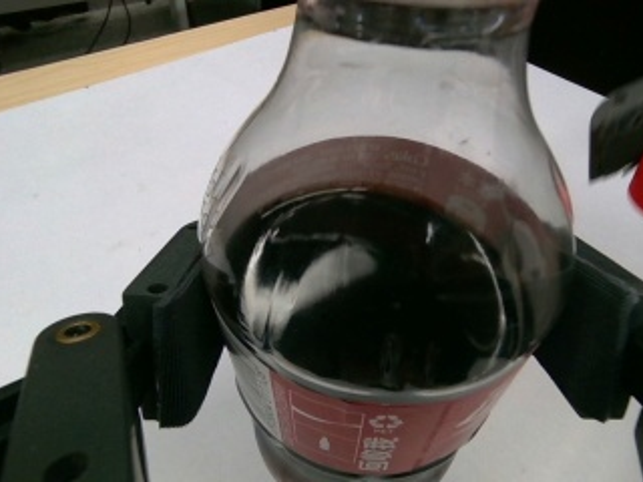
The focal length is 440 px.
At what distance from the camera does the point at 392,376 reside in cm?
6.7

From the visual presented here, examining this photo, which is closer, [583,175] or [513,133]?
[513,133]

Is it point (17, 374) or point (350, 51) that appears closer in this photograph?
point (350, 51)

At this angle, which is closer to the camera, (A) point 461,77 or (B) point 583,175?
(A) point 461,77

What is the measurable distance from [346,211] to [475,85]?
2.6 cm

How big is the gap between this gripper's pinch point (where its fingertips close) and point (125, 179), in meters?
0.242

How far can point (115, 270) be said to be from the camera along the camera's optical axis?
9.81 inches

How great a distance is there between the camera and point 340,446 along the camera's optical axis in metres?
0.079

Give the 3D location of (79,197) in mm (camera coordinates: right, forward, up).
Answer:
(-155, 284, 28)

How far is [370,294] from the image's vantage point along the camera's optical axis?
0.067 metres

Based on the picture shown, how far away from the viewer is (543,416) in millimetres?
208

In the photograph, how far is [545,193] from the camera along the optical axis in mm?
71

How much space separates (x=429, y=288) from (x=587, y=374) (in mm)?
45

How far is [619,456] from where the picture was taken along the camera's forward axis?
19.7 cm

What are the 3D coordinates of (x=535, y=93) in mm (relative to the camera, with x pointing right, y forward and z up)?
(216, 430, 149)

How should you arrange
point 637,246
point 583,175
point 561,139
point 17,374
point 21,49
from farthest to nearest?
1. point 21,49
2. point 561,139
3. point 583,175
4. point 637,246
5. point 17,374

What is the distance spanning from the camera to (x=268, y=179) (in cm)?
7.3

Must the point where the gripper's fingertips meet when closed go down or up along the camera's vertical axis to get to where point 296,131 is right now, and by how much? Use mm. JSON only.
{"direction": "up", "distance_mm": 19}

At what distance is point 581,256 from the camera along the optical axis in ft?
0.279

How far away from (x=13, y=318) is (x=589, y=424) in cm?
29.2

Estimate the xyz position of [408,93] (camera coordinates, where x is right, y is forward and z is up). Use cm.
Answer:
(1.2, 6.1, 2.1)

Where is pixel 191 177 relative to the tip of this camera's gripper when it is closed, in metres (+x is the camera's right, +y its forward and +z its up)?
(-0.103, 0.193, 0.046)

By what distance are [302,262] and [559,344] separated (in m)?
0.060

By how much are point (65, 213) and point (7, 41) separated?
1829 millimetres

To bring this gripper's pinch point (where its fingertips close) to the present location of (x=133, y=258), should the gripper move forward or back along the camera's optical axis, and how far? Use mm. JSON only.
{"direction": "forward", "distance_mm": 145}

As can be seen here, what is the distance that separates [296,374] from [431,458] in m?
0.038

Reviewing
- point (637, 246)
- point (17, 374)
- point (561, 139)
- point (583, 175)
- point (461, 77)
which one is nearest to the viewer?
point (461, 77)
